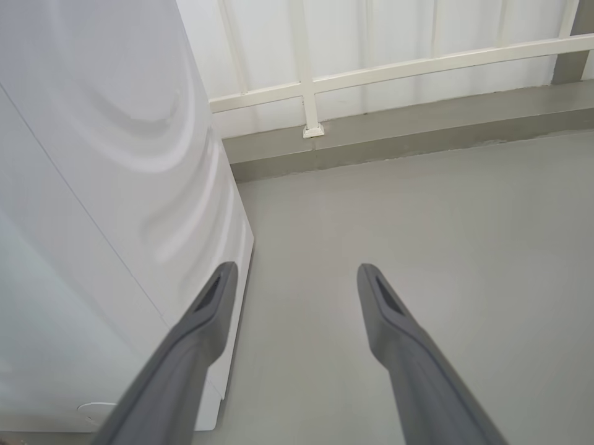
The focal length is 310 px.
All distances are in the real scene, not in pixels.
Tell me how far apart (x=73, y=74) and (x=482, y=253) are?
65.5 centimetres

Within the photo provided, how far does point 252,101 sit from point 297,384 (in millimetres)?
774

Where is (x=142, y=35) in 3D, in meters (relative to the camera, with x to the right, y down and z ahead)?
(-0.177, -0.214, 0.336)

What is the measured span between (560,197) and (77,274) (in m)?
0.859

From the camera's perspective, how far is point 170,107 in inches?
15.22

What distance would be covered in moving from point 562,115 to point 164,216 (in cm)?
105.7

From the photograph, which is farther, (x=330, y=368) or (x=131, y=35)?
(x=330, y=368)

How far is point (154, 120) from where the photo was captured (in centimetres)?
34.5

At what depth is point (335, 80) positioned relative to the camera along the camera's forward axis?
0.897 m

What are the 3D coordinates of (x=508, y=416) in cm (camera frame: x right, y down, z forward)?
(25.7, 23.6, 36.8)

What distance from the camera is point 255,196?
35.99 inches

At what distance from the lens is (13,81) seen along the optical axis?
18.0 centimetres

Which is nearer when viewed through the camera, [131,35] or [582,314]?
[131,35]

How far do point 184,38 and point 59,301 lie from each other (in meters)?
0.422

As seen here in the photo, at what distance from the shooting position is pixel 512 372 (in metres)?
0.407

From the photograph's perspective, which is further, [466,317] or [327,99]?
[327,99]

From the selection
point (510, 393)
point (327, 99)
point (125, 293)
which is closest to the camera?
point (125, 293)

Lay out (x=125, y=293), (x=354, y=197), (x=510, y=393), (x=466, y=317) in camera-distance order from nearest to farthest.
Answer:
(x=125, y=293)
(x=510, y=393)
(x=466, y=317)
(x=354, y=197)

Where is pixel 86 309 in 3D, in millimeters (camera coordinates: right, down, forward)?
(-161, 67, 227)

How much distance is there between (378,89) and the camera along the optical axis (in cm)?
102.7

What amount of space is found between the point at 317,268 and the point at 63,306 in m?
0.462

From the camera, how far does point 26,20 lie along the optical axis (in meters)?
0.191

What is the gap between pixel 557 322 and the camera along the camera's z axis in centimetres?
44.7
